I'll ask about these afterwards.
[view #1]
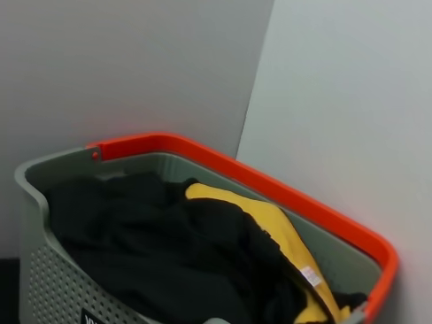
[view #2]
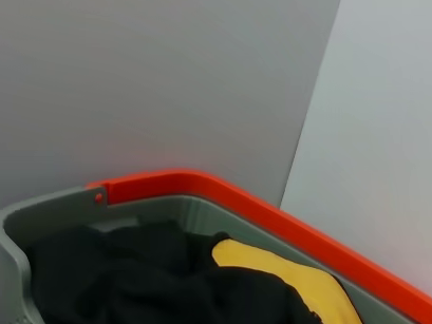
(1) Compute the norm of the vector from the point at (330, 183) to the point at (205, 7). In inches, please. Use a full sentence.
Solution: As the crow flies, the point at (330, 183) to the point at (205, 7) is 8 in.
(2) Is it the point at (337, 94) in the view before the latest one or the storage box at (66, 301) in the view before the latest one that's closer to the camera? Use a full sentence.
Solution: Between the point at (337, 94) in the view before the latest one and the storage box at (66, 301) in the view before the latest one, the lens is nearest to the storage box at (66, 301) in the view before the latest one.
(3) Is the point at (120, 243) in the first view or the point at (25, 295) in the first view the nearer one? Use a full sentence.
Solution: Comparing how far the point at (120, 243) in the first view and the point at (25, 295) in the first view are from the camera, the nearer is the point at (120, 243) in the first view.
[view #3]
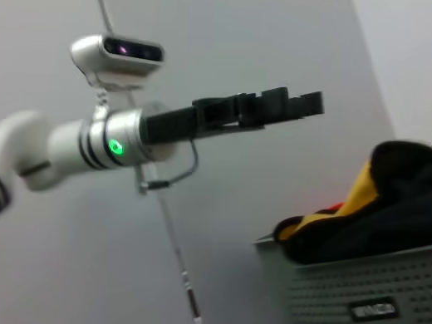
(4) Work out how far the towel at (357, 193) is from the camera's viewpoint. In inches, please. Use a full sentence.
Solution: From where the picture was taken, the towel at (357, 193) is about 21 in away.
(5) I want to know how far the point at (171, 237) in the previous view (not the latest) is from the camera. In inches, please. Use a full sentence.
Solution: Seen from the camera, the point at (171, 237) in the previous view (not the latest) lies at a depth of 23 in.
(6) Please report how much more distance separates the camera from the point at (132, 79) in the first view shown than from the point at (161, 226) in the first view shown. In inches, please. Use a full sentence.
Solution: Along the optical axis, the point at (132, 79) in the first view shown is offset behind the point at (161, 226) in the first view shown by 7 in.
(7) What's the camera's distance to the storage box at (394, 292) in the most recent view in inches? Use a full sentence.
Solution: The storage box at (394, 292) in the most recent view has a depth from the camera of 19 in.
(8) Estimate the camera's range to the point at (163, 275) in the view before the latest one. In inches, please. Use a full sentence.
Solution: Relative to the camera, the point at (163, 275) in the view before the latest one sits at a depth of 19 in.
